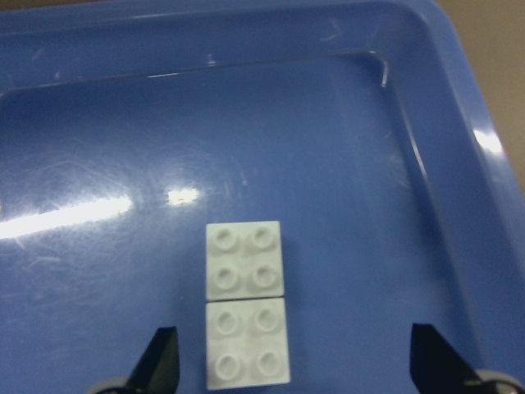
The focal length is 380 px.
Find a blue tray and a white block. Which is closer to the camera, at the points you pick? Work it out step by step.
Blue tray: pixel (159, 119), depth: about 20.3 cm
White block: pixel (247, 340), depth: about 15.4 cm
Comparison: 15.4 < 20.3
Closer: white block
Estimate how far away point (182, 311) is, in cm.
17.3
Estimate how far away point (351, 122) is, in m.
0.211
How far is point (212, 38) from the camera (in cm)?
20.5
